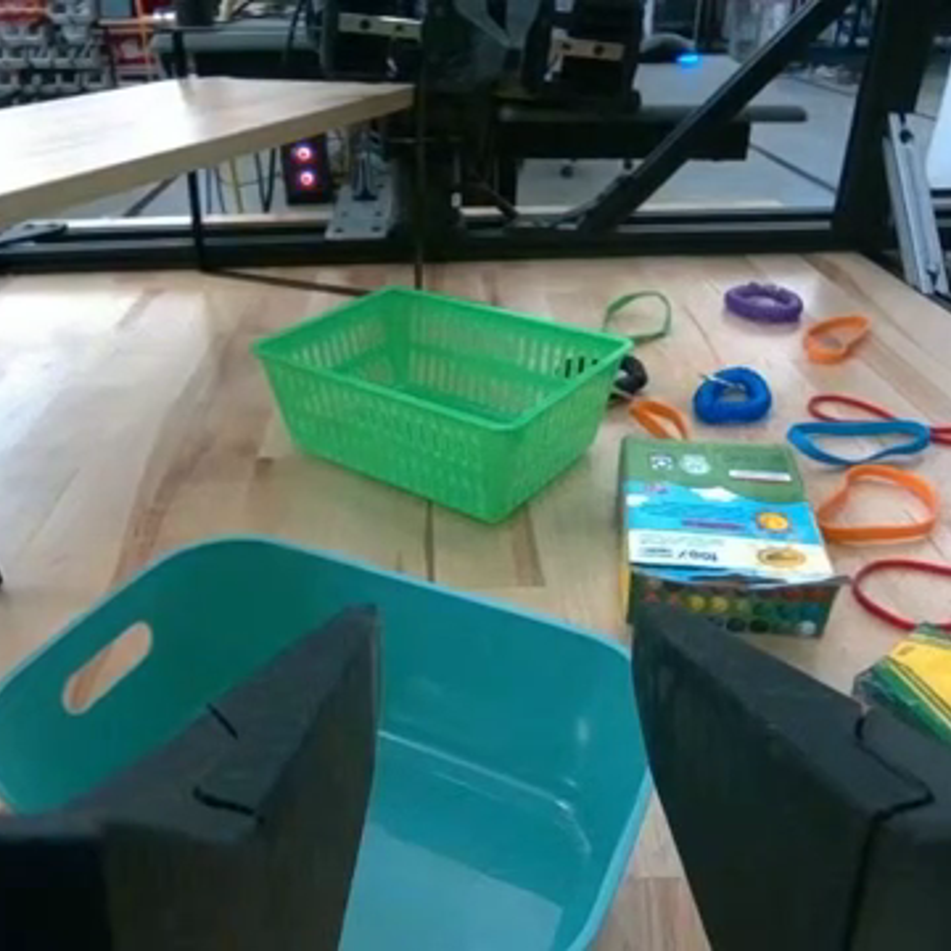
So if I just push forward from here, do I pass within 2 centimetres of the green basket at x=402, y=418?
no
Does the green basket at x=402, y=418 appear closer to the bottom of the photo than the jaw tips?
no
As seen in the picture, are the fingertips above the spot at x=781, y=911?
yes
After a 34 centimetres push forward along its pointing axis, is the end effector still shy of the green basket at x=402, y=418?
no
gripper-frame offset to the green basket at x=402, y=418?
left: 2.5 centimetres; down: 4.1 centimetres; forward: 24.8 centimetres
